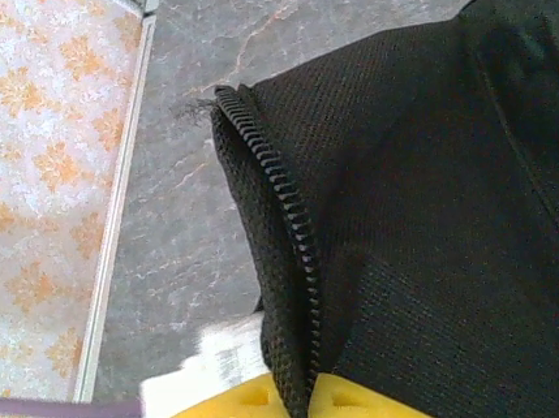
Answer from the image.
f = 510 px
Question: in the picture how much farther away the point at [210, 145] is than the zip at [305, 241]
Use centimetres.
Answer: 42.9cm.

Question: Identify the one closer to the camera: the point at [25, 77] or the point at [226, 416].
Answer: The point at [226, 416].

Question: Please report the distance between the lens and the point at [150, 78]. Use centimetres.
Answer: 60.0cm.

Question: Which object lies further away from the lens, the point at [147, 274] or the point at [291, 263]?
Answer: The point at [147, 274].

